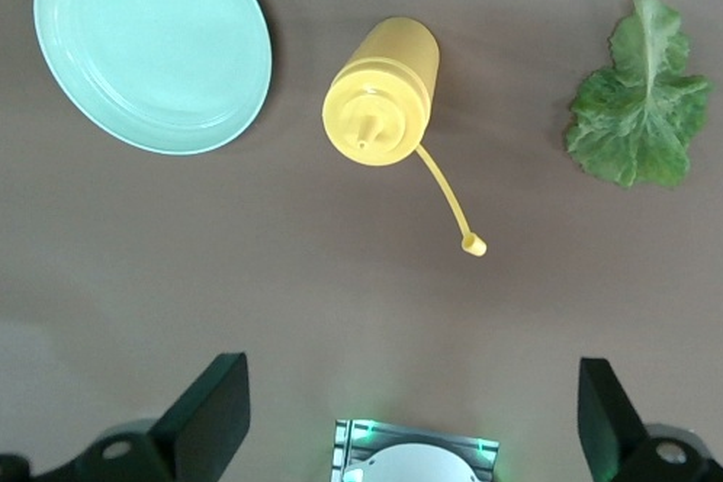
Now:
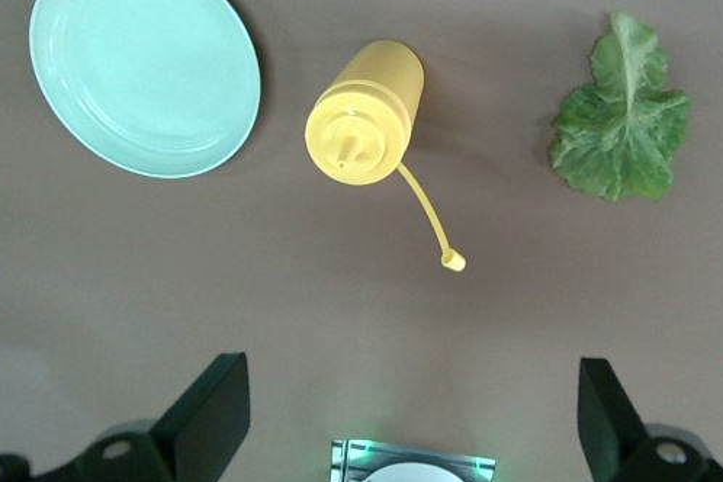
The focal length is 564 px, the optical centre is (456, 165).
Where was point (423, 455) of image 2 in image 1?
[426, 436]
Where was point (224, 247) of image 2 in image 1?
[231, 226]
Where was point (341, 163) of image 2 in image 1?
[362, 143]
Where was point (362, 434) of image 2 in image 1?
[366, 415]
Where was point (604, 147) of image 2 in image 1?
[621, 132]
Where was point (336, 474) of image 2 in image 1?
[339, 452]
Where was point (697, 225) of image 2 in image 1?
[711, 213]
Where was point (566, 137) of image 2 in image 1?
[583, 121]
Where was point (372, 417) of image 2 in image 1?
[377, 398]
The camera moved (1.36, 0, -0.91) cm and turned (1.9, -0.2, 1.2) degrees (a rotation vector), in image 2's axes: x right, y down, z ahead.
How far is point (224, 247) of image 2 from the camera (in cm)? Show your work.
Same point in image 1: (231, 226)
Lens distortion: small
With the camera's turn undone = (231, 226) rotated by (-1.9, 0.2, -1.2) degrees = (234, 250)
Parallax in x = 234 − 224 = 10 px
Pixels from centre = 234 − 456 = -222 px
Depth = (focal length × move right − pixels from centre × move ahead) ÷ parallax = (564 × 1.36 − (-222) × (-0.91)) ÷ 10 = (767.04 − 202.02) ÷ 10 = 565.02 ÷ 10 = 56.5 cm
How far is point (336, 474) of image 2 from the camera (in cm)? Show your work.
Same point in image 1: (339, 452)
Lens distortion: small
With the camera's turn undone = (339, 452) rotated by (-1.9, 0.2, -1.2) degrees = (345, 478)
Parallax in x = 345 − 336 = 9 px, too small to triangulate
Estimated depth ≈ 69.5 cm
